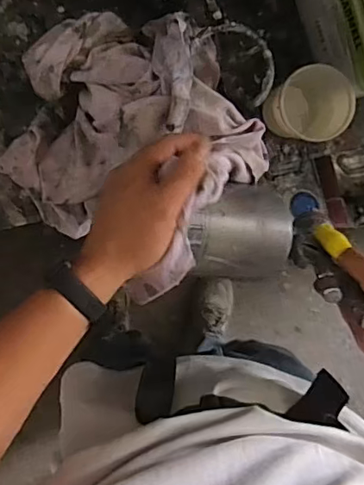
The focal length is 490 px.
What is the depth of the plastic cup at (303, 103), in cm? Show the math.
Endpoints: (262, 105), (356, 105)
Physical size ≈ 12.1 cm
Size in the image = 356 - 262 = 94 px
Distance from the camera = focal length · physical size / size in the image = 490 · 12.1 / 94 = 63.1 cm
